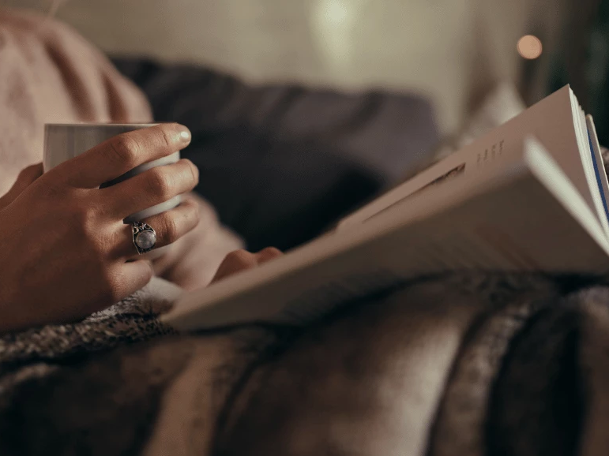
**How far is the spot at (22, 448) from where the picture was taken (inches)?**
13.4in

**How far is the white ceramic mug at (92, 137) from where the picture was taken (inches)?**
16.6in

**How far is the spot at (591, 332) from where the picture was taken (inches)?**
12.1in

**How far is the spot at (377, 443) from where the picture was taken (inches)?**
11.5in

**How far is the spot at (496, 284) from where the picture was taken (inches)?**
13.2in

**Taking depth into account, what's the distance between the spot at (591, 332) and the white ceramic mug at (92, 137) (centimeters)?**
31.7cm

